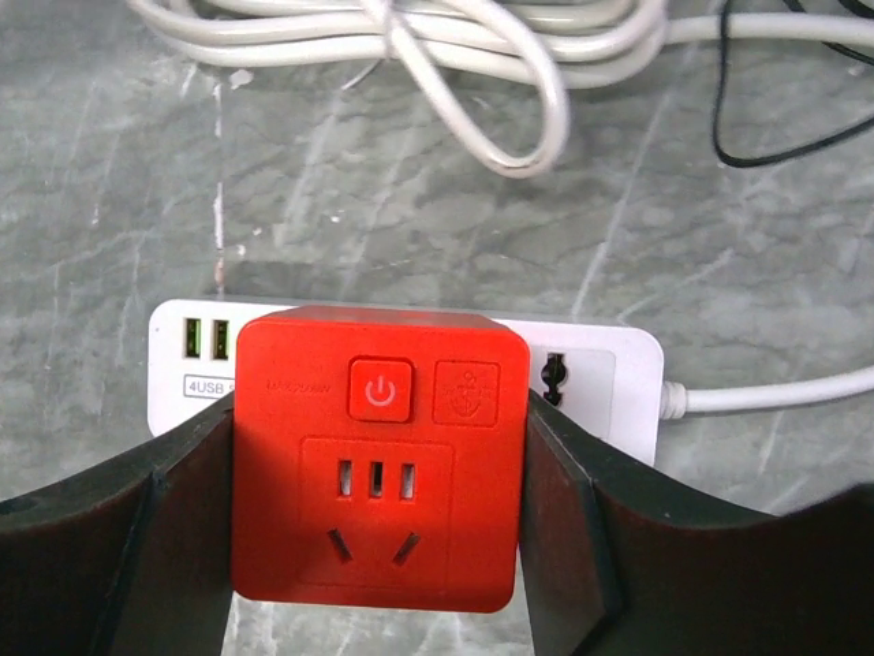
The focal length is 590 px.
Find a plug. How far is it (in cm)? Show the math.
Pixel: (380, 392)
Opposite edges: (234, 450), (521, 466)
Size in the image = sqrt((521 - 234)^2 + (466 - 450)^2) = 287 px
True size: about 5.7 cm
Depth = focal length * true size / size in the image = 590 * 5.7 / 287 = 11.7 cm
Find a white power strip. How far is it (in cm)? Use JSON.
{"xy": [613, 356], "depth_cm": 17.2}
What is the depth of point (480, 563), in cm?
11.7
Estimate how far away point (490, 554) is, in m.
0.116
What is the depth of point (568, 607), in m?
0.093
